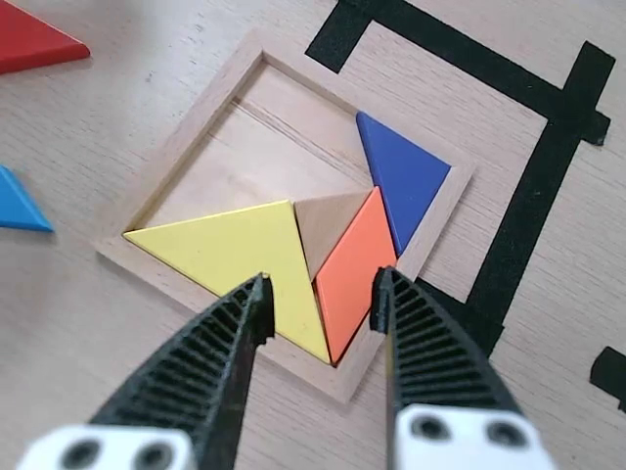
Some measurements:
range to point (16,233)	0.182 m
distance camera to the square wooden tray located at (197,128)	0.193 m
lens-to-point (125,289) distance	0.181 m
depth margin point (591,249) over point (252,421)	0.030 m
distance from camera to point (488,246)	0.201 m
